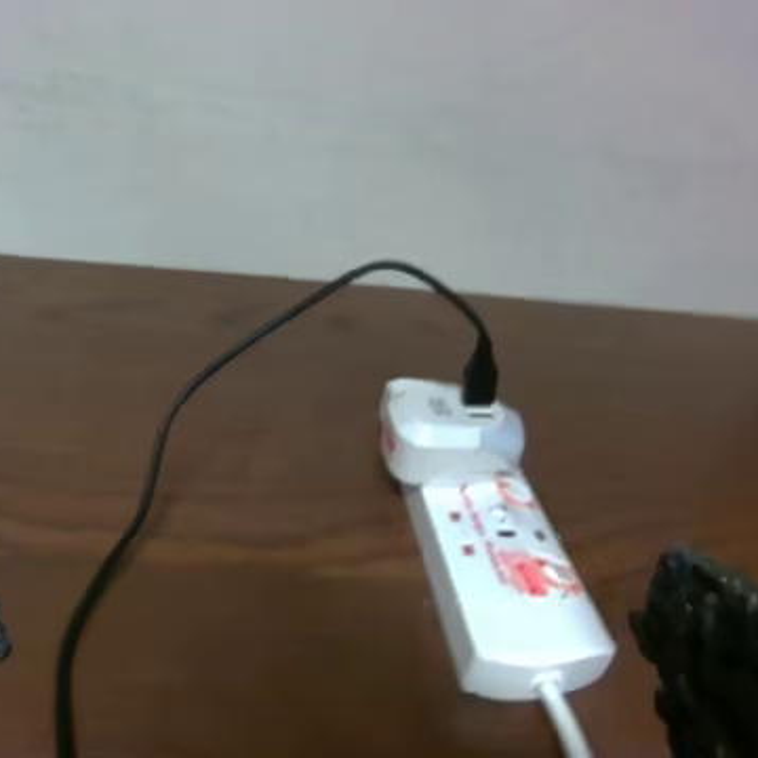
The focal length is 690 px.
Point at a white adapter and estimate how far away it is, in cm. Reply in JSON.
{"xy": [525, 630], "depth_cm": 27.8}
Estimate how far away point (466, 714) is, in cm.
27.0
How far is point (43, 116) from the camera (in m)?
0.549
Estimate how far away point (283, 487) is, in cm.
37.8
